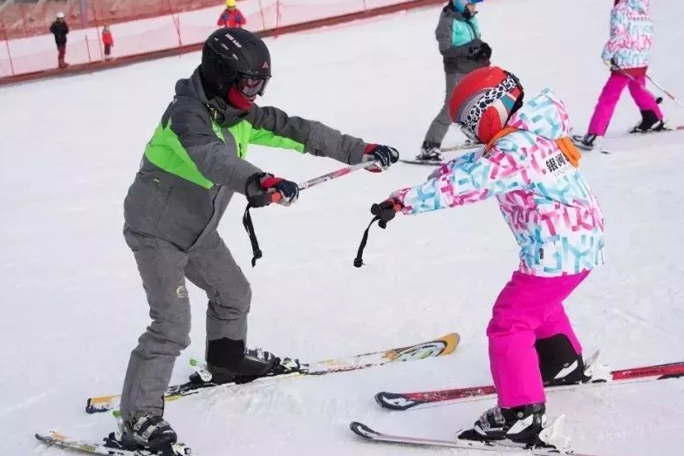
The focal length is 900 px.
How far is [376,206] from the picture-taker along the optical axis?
3.61 metres

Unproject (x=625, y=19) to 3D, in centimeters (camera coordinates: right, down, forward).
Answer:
(279, -206, 882)

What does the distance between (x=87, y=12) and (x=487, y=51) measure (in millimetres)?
23646

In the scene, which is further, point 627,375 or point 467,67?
point 467,67

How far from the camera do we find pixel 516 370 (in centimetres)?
375

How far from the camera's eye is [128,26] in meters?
25.4

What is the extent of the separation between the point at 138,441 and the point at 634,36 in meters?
6.66

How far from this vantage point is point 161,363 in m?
4.12

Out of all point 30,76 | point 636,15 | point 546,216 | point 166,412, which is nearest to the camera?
point 546,216

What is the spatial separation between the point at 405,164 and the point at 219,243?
202 inches

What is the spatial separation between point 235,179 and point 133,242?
29.3 inches

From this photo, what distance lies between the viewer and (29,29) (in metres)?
29.9

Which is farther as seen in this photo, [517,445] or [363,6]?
[363,6]

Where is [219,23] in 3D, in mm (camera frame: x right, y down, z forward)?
(-2302, -3834, 16844)

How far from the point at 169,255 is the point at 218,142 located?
614mm

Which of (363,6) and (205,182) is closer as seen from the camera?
(205,182)

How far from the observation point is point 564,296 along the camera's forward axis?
3826 mm

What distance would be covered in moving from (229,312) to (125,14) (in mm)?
27925

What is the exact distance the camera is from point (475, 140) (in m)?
3.77

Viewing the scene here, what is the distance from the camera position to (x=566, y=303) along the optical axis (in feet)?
17.1

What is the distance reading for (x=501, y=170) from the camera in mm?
3528

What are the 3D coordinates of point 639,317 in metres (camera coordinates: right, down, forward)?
(1.63, 0.49, 4.94)

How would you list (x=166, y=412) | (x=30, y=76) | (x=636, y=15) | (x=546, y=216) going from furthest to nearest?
(x=30, y=76) → (x=636, y=15) → (x=166, y=412) → (x=546, y=216)
